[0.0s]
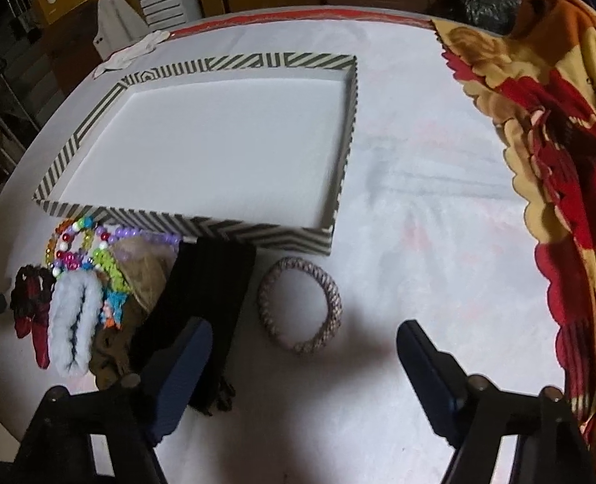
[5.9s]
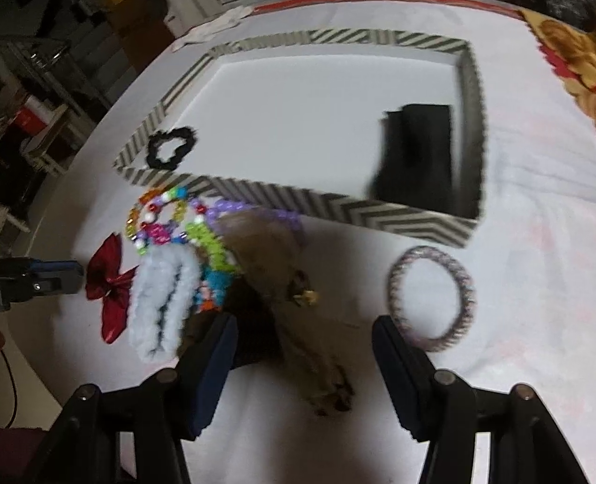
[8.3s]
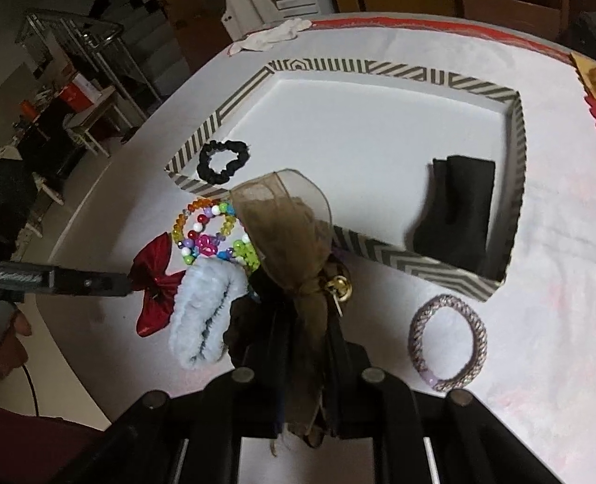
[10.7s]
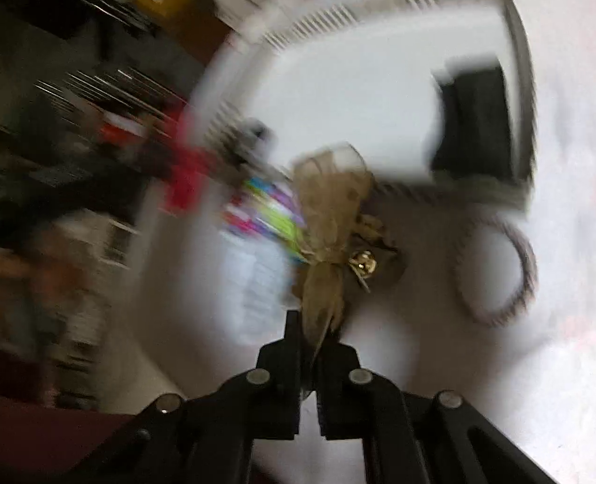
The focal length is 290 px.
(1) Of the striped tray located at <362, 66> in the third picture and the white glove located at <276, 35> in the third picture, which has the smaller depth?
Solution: the striped tray
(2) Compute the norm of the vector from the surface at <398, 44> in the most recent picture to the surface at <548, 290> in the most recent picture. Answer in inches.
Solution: roughly 9.9 in
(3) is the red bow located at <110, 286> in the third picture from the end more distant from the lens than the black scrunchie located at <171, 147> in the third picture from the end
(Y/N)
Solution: N
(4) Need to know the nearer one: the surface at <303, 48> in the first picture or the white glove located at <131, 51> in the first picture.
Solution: the surface at <303, 48> in the first picture
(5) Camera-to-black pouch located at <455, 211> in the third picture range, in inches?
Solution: roughly 6.5 in
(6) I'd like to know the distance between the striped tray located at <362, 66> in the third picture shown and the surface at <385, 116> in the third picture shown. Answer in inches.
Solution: roughly 3.2 in
